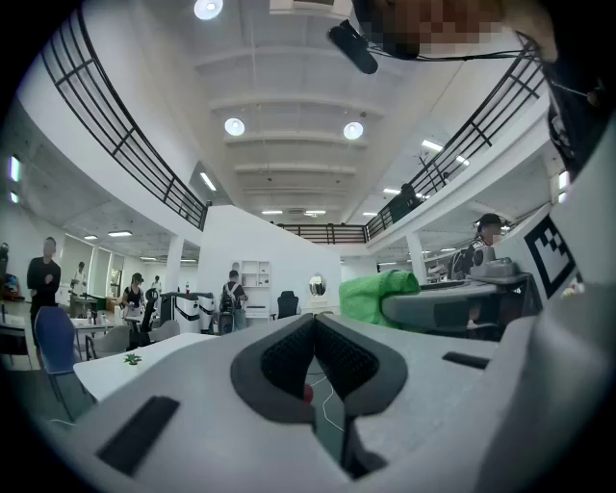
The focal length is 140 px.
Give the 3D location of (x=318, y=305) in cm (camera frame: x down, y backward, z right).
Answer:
(142.2, -325.1, 18.1)

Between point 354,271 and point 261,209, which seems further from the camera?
point 261,209

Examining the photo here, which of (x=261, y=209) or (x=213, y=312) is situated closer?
(x=213, y=312)

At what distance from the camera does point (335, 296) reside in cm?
352.7

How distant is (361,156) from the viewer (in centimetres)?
511.7

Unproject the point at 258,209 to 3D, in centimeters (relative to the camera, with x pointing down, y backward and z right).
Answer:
(-193.9, -755.2, -282.3)

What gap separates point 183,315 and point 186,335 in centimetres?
141.6

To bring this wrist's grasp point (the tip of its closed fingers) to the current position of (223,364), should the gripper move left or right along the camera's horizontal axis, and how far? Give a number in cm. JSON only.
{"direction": "left", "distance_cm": 4.4}

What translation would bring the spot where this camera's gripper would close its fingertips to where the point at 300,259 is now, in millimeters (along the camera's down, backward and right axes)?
(310, -3506, -247)

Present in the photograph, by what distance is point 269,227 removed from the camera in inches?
146.38

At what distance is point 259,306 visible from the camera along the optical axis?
3099 millimetres

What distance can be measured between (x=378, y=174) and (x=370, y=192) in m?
0.983

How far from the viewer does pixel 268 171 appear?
5555 mm

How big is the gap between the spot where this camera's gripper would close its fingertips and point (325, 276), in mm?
3608

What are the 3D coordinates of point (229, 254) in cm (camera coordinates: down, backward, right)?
(24.0, -332.5, -199.5)

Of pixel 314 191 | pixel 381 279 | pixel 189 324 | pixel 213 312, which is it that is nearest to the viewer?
pixel 381 279

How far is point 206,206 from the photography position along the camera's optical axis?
3.760 m

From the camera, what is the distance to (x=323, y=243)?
18.128ft

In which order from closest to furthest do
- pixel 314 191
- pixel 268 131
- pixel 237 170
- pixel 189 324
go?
pixel 189 324 < pixel 268 131 < pixel 237 170 < pixel 314 191

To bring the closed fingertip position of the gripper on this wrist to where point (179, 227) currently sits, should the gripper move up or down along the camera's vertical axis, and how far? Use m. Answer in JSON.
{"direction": "up", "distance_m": 0.432}

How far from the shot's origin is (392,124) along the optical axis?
325.1 cm

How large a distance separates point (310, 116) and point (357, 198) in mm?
3948

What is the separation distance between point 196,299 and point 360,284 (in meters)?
3.168

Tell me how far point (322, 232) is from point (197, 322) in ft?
15.651

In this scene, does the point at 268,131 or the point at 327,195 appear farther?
the point at 327,195

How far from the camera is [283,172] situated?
5695 mm

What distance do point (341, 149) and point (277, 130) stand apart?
2.396m
